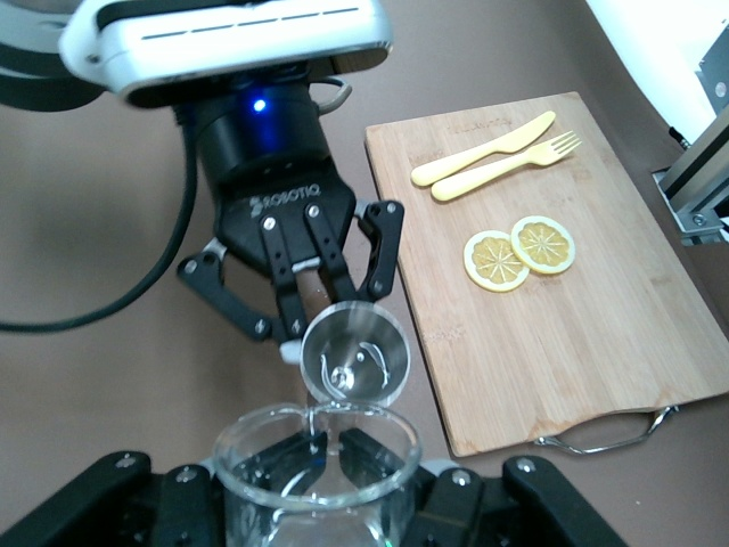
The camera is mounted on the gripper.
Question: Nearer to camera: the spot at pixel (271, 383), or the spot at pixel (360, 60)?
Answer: the spot at pixel (360, 60)

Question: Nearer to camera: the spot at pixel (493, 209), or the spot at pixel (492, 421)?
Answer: the spot at pixel (492, 421)

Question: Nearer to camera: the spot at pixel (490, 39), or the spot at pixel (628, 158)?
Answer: the spot at pixel (628, 158)

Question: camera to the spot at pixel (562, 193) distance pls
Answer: 41.5 centimeters

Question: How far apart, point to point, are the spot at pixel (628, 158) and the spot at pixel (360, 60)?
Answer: 35.5 centimeters

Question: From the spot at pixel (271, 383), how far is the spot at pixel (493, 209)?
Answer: 25.1 centimeters

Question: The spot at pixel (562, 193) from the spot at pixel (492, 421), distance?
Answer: 22.5 centimeters

